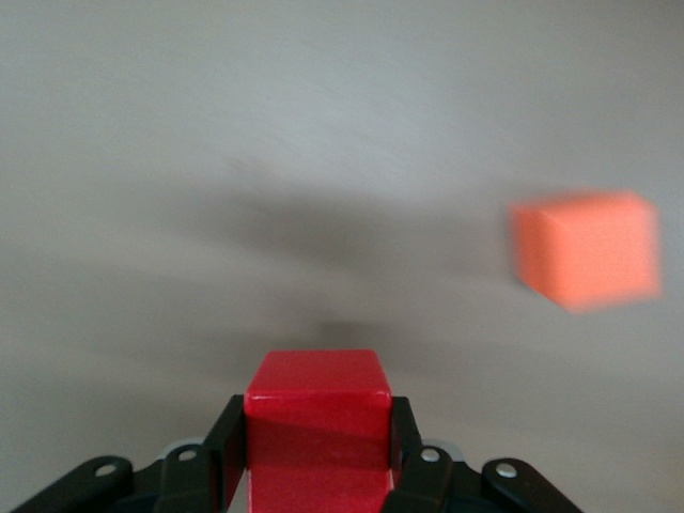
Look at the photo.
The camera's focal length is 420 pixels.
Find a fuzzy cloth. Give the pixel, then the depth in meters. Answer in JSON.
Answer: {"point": null, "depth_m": null}
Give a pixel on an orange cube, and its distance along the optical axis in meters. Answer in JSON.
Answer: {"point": [586, 248], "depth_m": 0.212}
